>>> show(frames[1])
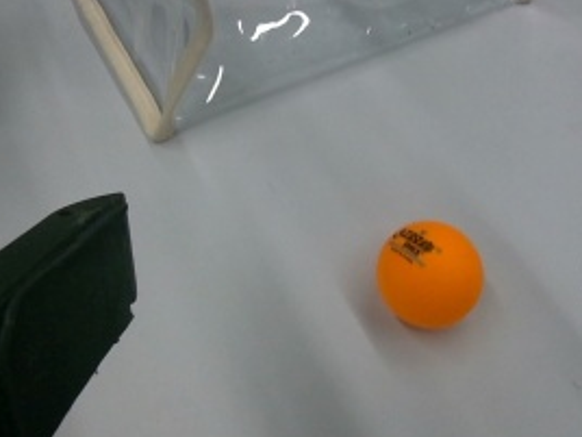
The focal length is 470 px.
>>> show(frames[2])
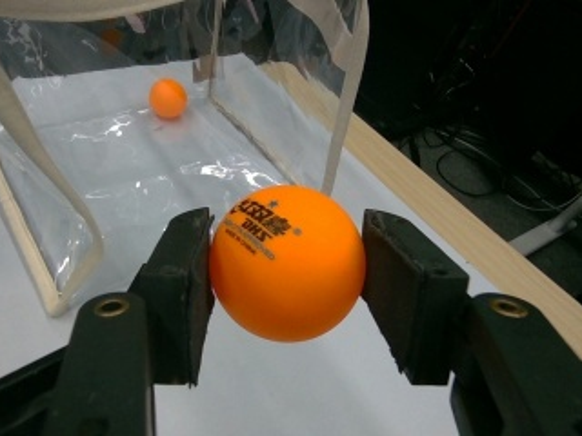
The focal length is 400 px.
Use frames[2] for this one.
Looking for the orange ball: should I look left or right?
left
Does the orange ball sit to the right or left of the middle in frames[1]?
right
